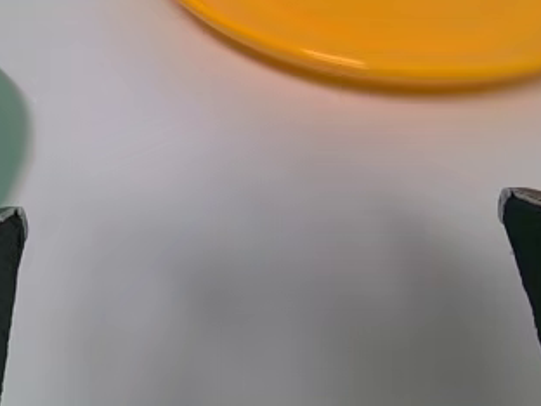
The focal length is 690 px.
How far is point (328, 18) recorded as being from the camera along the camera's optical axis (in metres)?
0.248

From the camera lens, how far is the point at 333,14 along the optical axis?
0.249 metres

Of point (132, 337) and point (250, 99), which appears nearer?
point (132, 337)

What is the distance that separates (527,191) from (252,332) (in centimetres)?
8.3

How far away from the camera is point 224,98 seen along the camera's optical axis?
0.737 ft

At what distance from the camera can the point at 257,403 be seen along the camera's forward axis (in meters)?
0.157

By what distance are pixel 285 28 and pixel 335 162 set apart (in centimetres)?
6.1

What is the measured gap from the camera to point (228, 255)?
0.183 m

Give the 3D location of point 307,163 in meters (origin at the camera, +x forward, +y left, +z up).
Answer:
(0.208, -0.011, 0.012)

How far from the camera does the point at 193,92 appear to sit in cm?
22.5

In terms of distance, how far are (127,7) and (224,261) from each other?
120 millimetres

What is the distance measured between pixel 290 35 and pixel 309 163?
5.7cm

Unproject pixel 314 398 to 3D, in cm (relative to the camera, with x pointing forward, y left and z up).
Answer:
(15.7, -1.0, -4.4)

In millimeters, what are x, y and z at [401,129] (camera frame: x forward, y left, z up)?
(219, -40, 23)

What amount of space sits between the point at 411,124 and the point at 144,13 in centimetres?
10.6

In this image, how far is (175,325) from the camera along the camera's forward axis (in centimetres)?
16.8

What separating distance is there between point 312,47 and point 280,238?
0.081m

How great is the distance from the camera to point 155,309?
17.0 cm

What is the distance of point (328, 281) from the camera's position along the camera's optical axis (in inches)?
6.99
